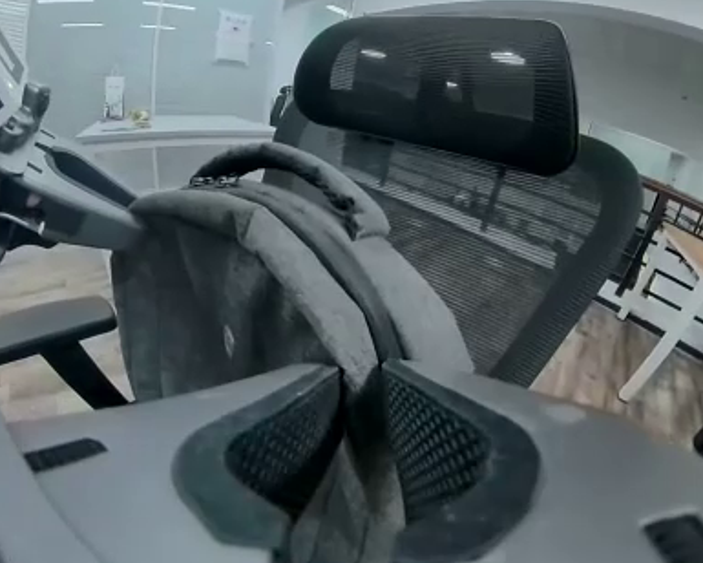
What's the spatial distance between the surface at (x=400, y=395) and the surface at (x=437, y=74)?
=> Approximately 0.309 metres
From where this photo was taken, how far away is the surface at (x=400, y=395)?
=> Approximately 0.099 metres
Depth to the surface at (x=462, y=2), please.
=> Approximately 1.539 metres
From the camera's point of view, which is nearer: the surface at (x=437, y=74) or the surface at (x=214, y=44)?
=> The surface at (x=437, y=74)
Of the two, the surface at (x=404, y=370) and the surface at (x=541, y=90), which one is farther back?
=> The surface at (x=541, y=90)
